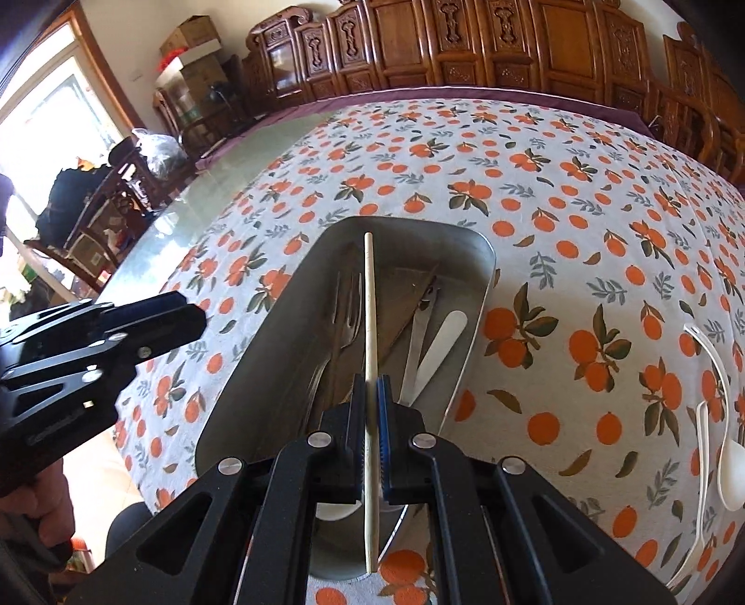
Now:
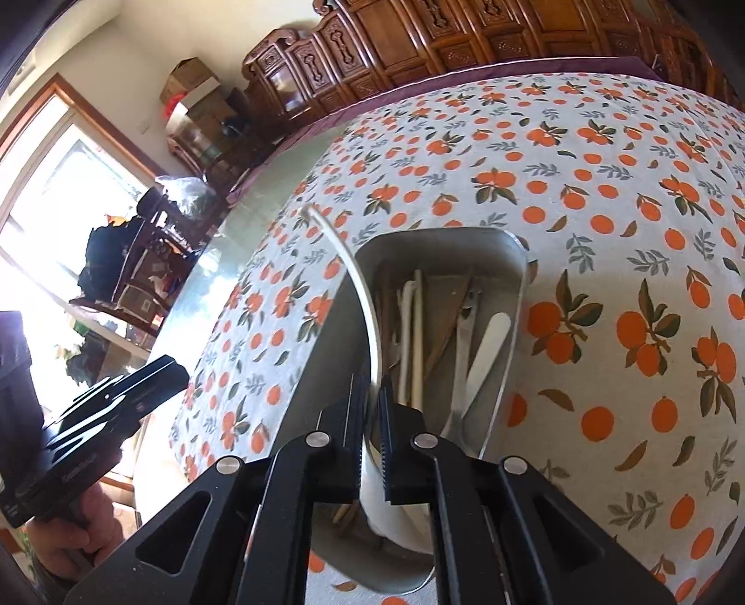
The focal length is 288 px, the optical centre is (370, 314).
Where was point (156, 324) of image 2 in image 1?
[102, 280]
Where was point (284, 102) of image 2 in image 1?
[277, 79]
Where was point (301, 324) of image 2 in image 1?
[253, 295]
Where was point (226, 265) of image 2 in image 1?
[182, 229]
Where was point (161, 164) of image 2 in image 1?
[142, 116]
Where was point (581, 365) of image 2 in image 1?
[531, 372]
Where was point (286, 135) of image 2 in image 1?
[269, 112]
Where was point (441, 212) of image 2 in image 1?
[412, 210]
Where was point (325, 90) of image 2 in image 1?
[320, 76]
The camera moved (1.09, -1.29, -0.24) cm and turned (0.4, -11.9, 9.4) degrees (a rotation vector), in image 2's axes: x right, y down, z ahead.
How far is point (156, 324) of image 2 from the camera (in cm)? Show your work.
In image 1: (102, 280)
Lens distortion: too large to triangulate
Depth: about 130.8 cm
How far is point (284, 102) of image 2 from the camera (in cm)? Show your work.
In image 1: (277, 79)
Lens distortion: too large to triangulate
Depth: about 130.5 cm
